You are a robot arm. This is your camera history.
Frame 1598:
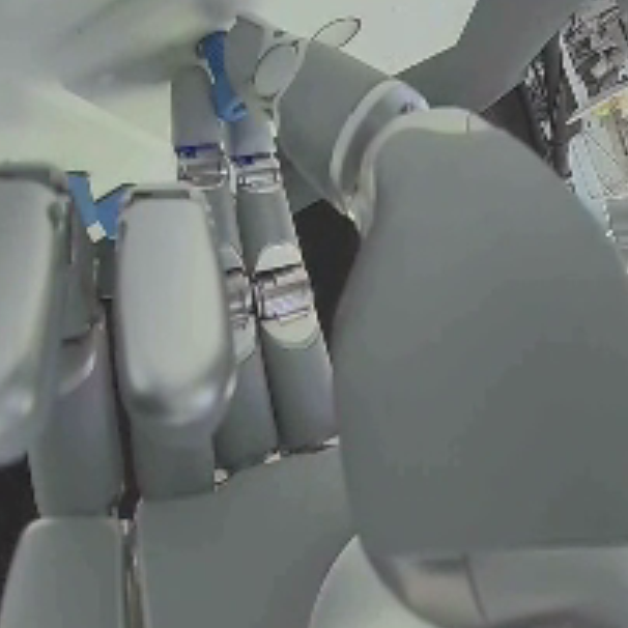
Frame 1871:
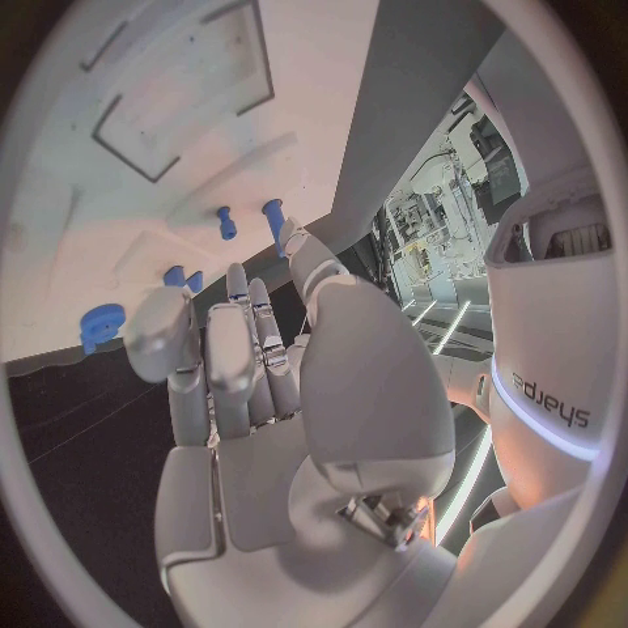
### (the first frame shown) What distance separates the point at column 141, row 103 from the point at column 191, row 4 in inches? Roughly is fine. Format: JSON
{"estimate_in": 2}

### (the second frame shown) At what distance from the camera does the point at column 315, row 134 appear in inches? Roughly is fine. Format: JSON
{"estimate_in": 4}

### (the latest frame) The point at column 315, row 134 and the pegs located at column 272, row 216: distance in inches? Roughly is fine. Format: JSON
{"estimate_in": 3}

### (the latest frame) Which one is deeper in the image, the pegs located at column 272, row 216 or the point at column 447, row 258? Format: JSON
{"estimate": "point at column 447, row 258"}

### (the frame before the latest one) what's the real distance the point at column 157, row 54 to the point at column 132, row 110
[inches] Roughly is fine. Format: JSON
{"estimate_in": 1}

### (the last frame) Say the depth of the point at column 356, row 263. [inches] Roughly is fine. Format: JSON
{"estimate_in": 28}

